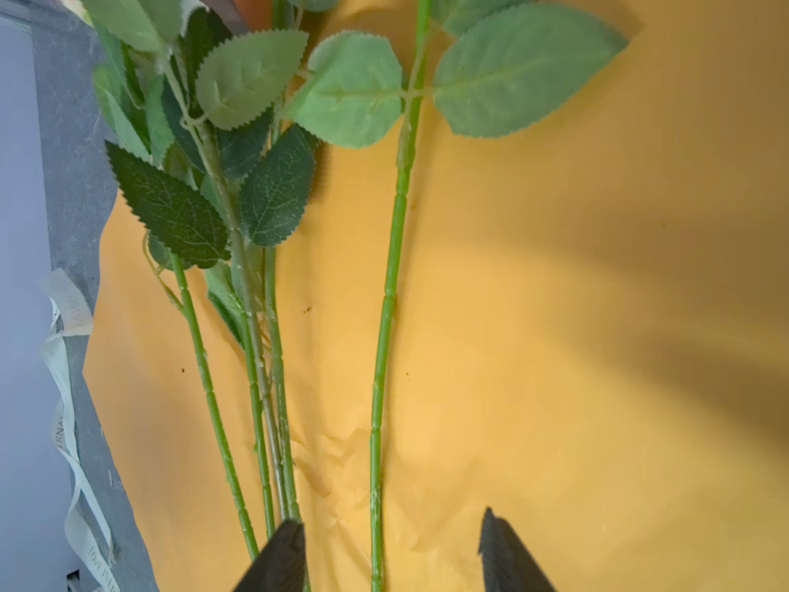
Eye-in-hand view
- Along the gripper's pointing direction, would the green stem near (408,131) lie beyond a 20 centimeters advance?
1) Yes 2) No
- 2) No
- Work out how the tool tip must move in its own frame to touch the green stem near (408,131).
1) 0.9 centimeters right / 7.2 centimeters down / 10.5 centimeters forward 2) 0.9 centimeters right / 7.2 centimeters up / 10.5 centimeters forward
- 2) 0.9 centimeters right / 7.2 centimeters up / 10.5 centimeters forward
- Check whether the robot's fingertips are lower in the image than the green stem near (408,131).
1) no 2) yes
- 2) yes
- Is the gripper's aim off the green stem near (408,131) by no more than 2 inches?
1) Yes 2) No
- 2) No
